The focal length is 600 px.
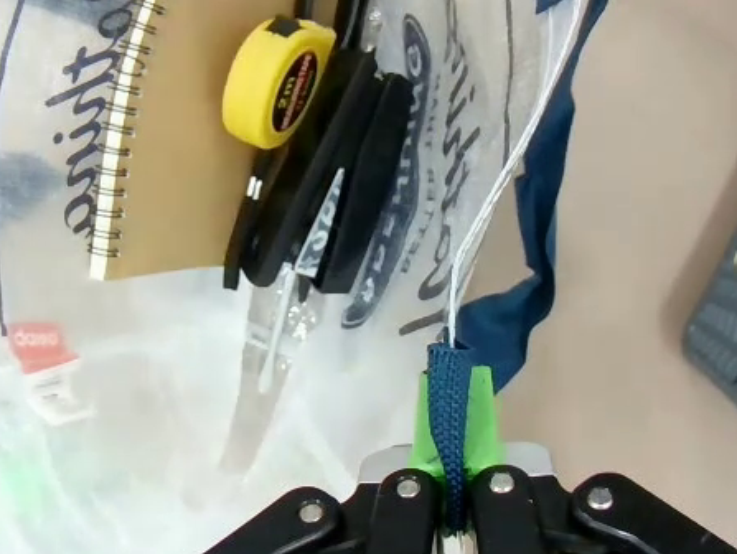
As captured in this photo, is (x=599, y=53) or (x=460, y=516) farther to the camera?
(x=599, y=53)

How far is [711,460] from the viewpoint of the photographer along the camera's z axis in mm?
325

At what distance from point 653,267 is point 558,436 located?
0.375ft

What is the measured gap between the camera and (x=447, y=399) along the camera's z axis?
0.417ft

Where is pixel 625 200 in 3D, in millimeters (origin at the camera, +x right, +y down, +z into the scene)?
(152, -45, 331)

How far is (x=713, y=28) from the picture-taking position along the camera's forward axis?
317 millimetres

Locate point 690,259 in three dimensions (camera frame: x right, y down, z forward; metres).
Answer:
(0.192, -0.010, 0.326)

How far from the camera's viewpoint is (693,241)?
0.325 metres

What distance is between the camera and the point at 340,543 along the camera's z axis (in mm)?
99

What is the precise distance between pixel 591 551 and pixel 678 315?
0.906 feet

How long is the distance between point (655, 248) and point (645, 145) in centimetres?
6.1

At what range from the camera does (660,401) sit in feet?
1.083

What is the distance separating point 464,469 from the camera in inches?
4.66

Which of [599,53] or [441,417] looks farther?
[599,53]

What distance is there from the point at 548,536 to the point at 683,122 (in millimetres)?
310

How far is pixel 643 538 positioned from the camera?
0.288 ft

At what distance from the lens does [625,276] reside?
33.2 centimetres

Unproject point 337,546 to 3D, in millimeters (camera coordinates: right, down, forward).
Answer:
(-5, 47, 98)

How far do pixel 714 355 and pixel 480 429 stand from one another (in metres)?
0.211

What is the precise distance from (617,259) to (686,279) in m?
0.046
